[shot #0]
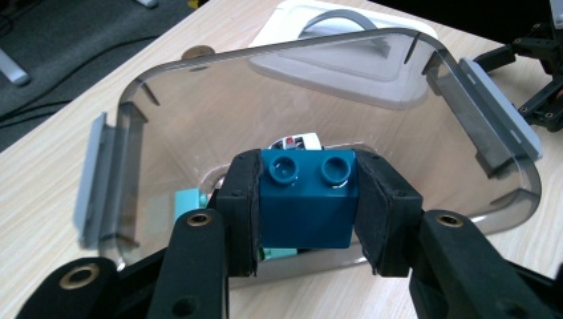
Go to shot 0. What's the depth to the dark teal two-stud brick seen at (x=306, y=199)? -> 9.8 cm
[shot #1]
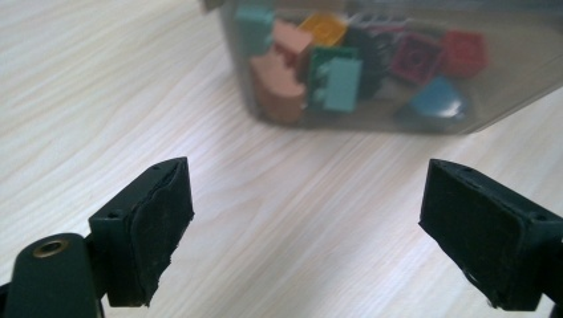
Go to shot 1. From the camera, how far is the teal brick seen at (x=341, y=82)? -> 16.9 cm
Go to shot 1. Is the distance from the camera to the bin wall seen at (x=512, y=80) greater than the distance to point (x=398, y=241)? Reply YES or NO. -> NO
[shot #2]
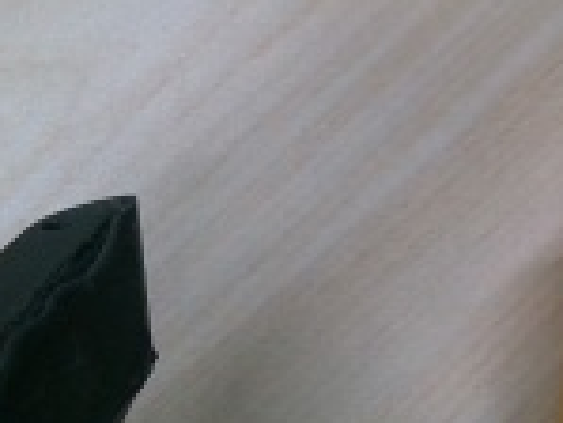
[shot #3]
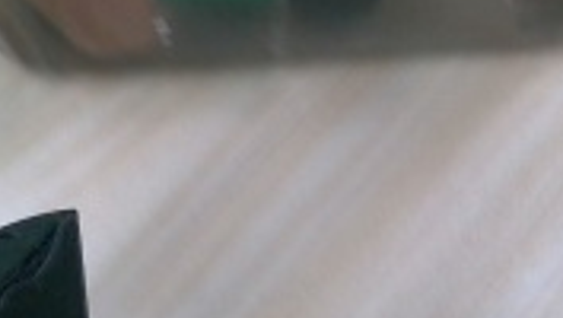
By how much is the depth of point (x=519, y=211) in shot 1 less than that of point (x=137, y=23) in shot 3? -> 12.3 cm
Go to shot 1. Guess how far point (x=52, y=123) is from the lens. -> 22.0 cm
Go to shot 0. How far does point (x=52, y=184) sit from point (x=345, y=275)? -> 32.6 cm
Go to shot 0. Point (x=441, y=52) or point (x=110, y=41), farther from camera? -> point (x=110, y=41)
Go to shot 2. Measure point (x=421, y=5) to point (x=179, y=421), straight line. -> 7.7 cm
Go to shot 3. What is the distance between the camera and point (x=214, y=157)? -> 19.7 cm
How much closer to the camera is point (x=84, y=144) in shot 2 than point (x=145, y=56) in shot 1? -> 11.7 cm
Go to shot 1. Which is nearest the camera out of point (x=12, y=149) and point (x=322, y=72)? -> point (x=322, y=72)
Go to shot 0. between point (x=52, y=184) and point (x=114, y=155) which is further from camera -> point (x=52, y=184)
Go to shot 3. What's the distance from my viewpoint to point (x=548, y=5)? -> 19.1 cm
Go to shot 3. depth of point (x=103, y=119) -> 20.2 cm
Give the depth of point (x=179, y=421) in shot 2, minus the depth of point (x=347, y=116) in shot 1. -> -9.3 cm
